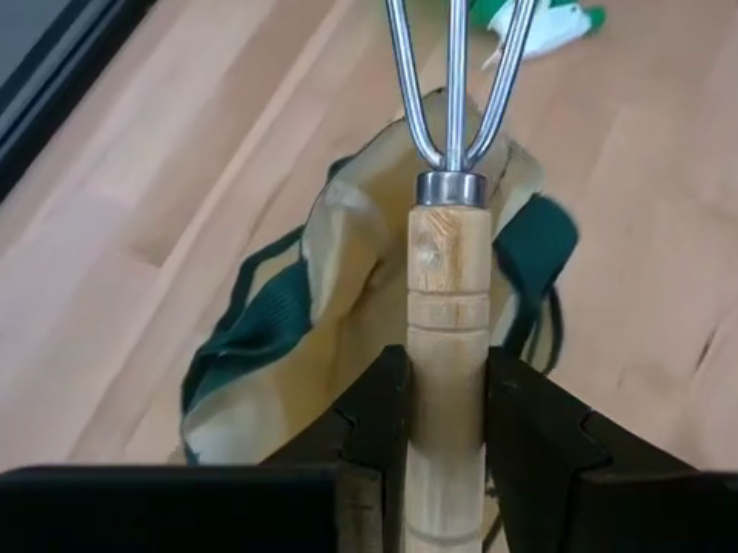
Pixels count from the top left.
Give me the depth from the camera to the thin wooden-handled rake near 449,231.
approx. 9.4 centimetres

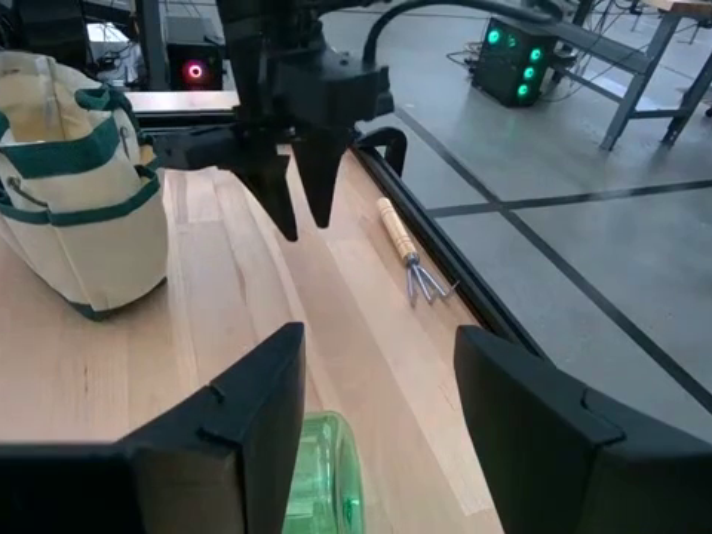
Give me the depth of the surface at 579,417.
approx. 6.6 centimetres

